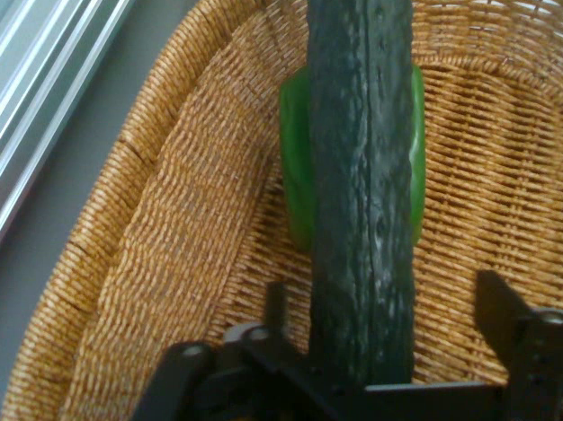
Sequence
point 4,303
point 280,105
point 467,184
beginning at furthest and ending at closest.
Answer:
point 4,303 → point 467,184 → point 280,105

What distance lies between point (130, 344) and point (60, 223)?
200 mm

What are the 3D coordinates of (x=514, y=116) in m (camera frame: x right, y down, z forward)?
(0.118, -0.048, 0.277)

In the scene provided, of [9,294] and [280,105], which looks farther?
[9,294]

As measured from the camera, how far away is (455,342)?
0.788 ft

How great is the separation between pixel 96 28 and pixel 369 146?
33.8 cm

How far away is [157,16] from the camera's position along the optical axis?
45.5 cm

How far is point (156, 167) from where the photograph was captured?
0.787 feet

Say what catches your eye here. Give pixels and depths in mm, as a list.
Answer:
- cucumber [361, 173]: 177 mm
- pepper [295, 173]: 220 mm

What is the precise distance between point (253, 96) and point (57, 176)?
209 mm

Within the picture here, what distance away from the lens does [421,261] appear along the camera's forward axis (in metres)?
0.26

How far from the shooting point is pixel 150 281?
0.24 metres

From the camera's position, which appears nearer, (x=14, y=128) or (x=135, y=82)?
(x=14, y=128)

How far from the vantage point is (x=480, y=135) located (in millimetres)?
276

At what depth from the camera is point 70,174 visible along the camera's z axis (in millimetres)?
416

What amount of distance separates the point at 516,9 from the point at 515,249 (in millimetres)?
126

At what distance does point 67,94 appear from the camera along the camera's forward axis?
423mm

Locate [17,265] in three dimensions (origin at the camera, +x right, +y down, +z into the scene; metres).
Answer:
(-0.188, 0.039, 0.392)
